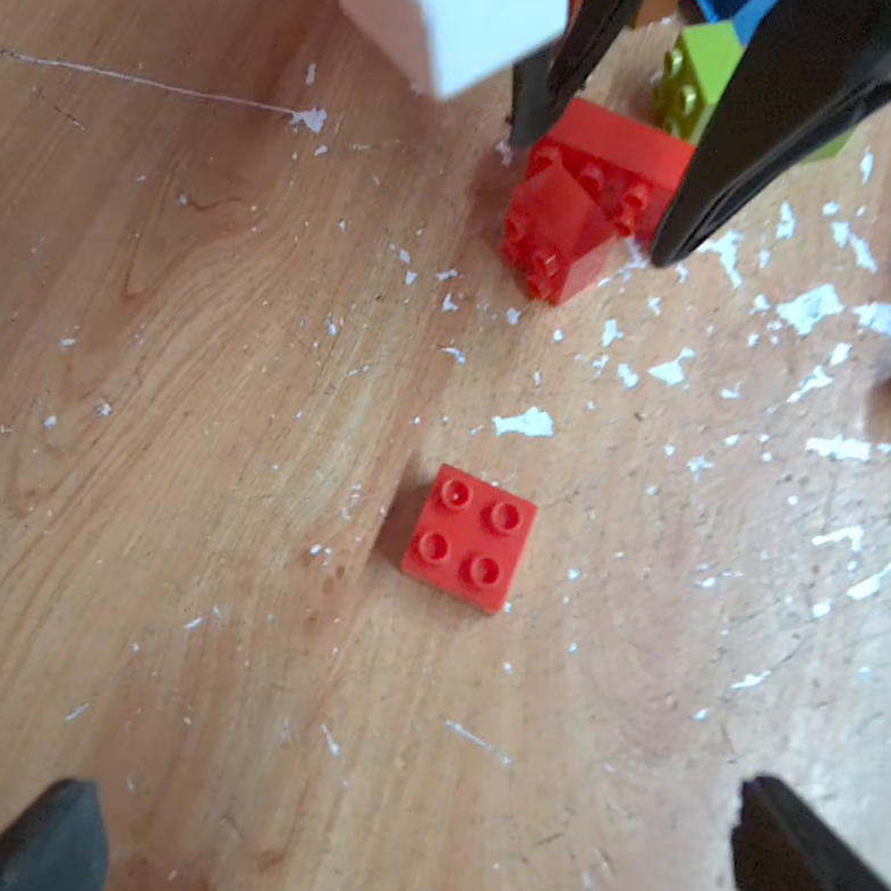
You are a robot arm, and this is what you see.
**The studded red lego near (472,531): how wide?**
3.1 centimetres

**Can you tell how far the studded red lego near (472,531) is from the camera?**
22.6 centimetres

